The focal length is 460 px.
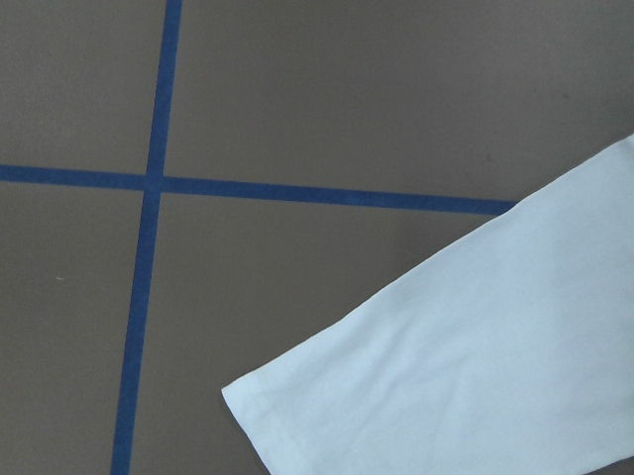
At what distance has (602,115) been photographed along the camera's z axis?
0.302 m

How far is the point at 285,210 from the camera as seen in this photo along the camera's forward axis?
0.910 feet

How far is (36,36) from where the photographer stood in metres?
0.283

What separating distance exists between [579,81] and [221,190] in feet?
0.802

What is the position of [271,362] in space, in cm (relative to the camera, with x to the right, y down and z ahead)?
(-2.6, 7.0, 26.3)

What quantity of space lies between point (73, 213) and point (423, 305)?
21.2cm

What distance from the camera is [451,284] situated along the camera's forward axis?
277 mm

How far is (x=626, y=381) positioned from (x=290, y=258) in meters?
0.215

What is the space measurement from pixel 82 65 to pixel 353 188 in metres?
0.182

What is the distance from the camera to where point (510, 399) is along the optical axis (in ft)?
0.884

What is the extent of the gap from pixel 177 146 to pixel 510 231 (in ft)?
0.689

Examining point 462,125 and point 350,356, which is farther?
point 462,125

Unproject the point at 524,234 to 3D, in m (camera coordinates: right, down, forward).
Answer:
(0.128, -0.004, 0.285)

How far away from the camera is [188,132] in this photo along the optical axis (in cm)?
28.1

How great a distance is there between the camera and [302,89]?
29.0 centimetres

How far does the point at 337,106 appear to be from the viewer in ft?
0.950

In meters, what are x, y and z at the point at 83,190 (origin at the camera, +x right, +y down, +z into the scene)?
(-0.138, -0.029, 0.271)

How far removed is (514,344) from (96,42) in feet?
1.034

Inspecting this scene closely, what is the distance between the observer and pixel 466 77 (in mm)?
299
